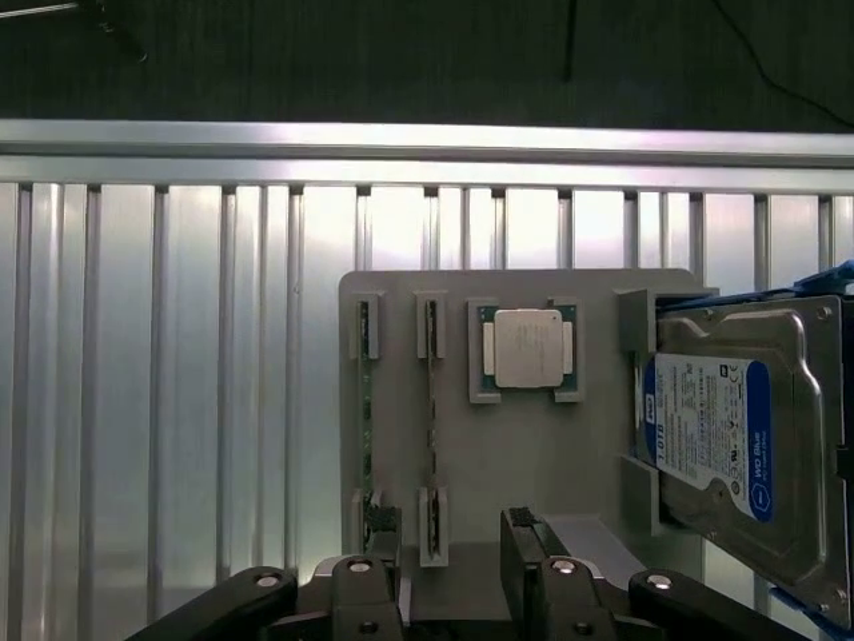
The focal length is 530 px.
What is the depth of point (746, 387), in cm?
19.7
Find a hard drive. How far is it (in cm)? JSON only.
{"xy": [742, 430], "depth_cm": 20.0}
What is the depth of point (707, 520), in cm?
22.4
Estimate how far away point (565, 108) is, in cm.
117.2
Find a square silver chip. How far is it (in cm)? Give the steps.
Location: (529, 334)
Edge pixels: (529, 310), (529, 387)
Size in pixels = 387 - 310 = 77 px
Actual size ≈ 4.2 cm
Distance = focal length * actual size / size in pixels = 530 * 4.2 / 77 = 28.9 cm
